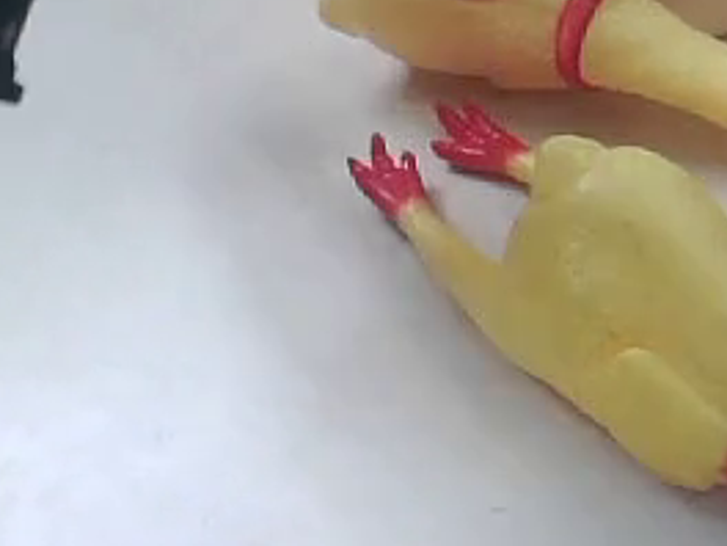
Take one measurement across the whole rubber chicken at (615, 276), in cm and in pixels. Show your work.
Real size ≈ 8.3 cm
Edges: (530, 373), (698, 183)
Size in pixels = sqrt((698 - 530)^2 + (373 - 183)^2) = 254 px
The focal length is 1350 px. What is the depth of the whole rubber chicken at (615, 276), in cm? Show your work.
Distance = focal length * real size / size in pixels = 1350 * 8.3 / 254 = 44.1 cm
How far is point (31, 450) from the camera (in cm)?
49.0
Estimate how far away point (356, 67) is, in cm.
59.3
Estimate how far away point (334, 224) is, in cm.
53.6
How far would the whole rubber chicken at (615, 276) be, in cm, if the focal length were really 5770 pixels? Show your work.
Distance = focal length * real size / size in pixels = 5770 * 8.3 / 254 = 188.5 cm
